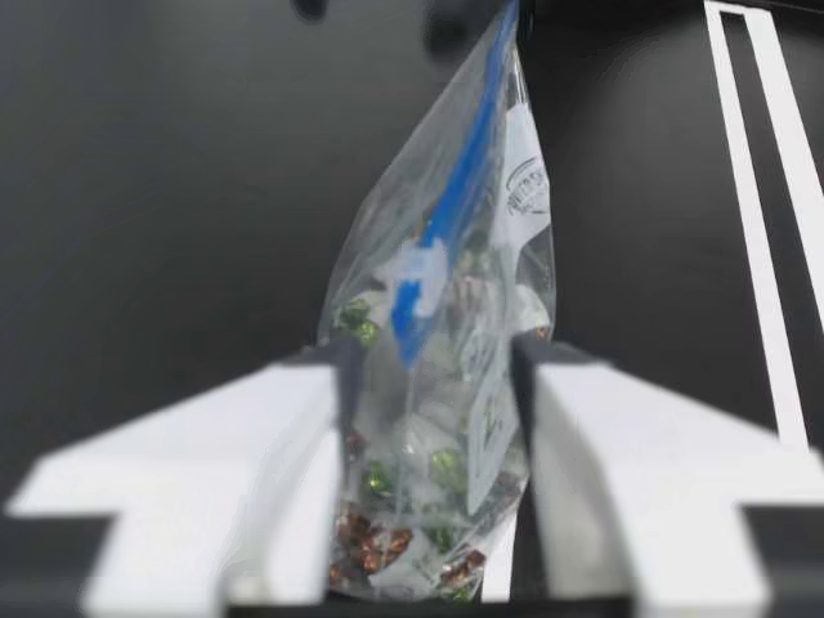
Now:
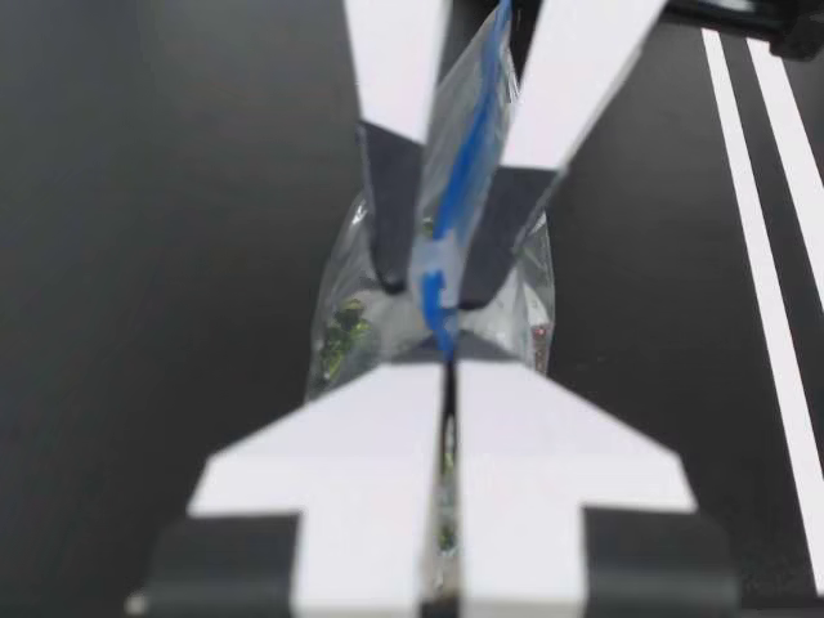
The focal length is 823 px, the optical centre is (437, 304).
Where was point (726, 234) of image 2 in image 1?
[728, 243]
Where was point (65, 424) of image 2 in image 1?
[67, 412]
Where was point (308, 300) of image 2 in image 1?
[311, 296]
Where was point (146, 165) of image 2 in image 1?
[153, 157]
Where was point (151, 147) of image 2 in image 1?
[158, 139]
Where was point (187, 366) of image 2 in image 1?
[190, 358]
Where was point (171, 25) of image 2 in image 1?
[181, 18]
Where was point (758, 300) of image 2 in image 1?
[758, 309]
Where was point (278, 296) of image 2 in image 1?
[282, 292]
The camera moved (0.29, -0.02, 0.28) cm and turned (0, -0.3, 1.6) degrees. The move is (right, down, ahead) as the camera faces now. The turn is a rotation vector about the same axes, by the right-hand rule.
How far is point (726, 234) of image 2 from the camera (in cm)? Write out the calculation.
In image 1: (728, 243)
Lens distortion: small
With the camera's turn undone = (728, 243) rotated by (0, 0.3, -1.6) degrees = (731, 235)
Disparity in x = 731 - 726 = 5 px, too small to triangulate
Estimated depth ≈ 42.0 cm
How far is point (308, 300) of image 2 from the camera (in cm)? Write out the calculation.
In image 1: (311, 296)
Lens distortion: small
With the camera's turn undone = (311, 296) rotated by (0, 0.3, -1.6) degrees = (315, 299)
Disparity in x = 315 - 308 = 7 px, too small to triangulate
Estimated depth ≈ 37.2 cm
